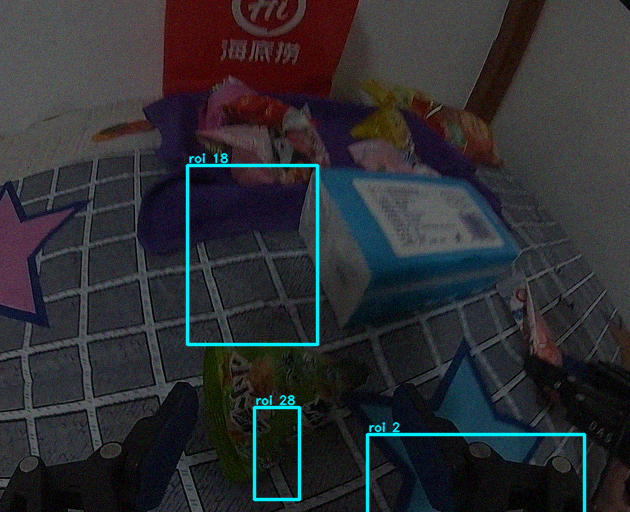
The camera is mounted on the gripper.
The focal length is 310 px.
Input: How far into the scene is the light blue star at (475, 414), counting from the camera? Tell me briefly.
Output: Maybe 167 mm.
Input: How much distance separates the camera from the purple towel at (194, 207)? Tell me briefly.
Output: Somewhere near 190 mm.
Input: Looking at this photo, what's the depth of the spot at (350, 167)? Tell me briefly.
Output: The camera is 319 mm from the spot at (350, 167).
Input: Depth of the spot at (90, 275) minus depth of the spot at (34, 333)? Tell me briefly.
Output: By about 39 mm.
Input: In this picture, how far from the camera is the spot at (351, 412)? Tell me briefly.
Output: About 153 mm.
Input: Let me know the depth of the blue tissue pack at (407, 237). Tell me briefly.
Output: Its depth is about 174 mm.
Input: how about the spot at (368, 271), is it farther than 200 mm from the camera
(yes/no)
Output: no
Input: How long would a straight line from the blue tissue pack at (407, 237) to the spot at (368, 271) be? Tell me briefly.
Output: About 38 mm apart.
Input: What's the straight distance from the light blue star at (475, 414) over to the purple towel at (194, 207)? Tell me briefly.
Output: My estimate is 229 mm.
